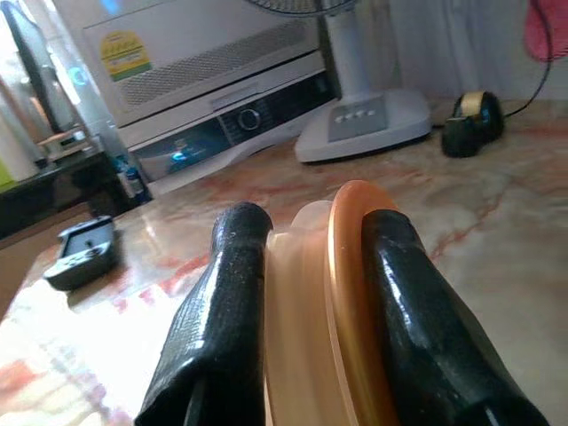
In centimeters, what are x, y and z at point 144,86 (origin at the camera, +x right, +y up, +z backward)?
(-31.3, 28.0, -78.7)

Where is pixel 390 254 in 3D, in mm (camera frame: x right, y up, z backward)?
(21, -8, -73)

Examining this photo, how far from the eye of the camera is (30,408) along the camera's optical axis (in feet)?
1.033

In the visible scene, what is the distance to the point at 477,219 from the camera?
0.356 m

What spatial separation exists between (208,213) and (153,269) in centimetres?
14.6

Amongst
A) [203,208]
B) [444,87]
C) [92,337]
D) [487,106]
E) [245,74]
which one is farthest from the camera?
[245,74]

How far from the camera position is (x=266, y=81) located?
0.878 m

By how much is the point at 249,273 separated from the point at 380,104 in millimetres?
621

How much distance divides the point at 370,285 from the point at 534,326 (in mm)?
226

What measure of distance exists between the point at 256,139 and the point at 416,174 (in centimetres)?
46.5

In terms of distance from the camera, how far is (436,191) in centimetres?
42.9

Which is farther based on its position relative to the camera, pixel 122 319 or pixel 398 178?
pixel 398 178

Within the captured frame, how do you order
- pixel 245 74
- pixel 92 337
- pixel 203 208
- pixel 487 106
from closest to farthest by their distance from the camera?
pixel 92 337, pixel 487 106, pixel 203 208, pixel 245 74

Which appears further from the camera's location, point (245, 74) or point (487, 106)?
point (245, 74)

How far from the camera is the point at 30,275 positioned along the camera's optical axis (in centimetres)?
61.2

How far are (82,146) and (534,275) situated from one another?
99.9 centimetres

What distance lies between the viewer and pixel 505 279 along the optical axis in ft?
0.910

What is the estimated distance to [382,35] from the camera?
80.6 cm

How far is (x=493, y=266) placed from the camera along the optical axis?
293mm

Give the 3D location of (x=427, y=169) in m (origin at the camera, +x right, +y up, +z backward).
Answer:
(0.191, 0.059, -0.488)

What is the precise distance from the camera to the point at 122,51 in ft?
2.466

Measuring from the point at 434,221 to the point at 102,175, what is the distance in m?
0.835
